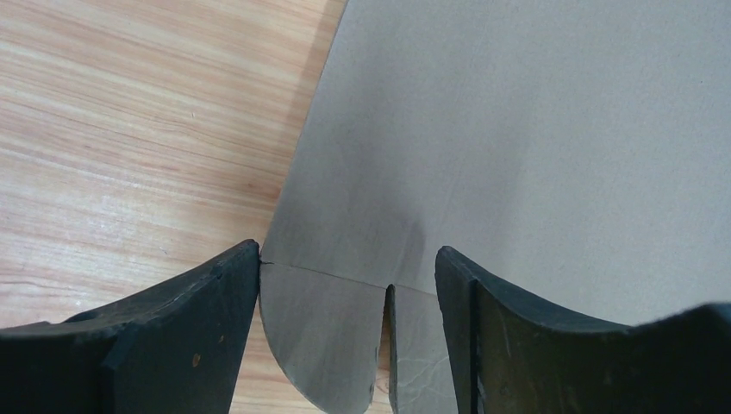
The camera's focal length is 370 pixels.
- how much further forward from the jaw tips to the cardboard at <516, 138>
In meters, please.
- 0.06 meters
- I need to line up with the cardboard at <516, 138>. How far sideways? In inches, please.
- right by 3 inches
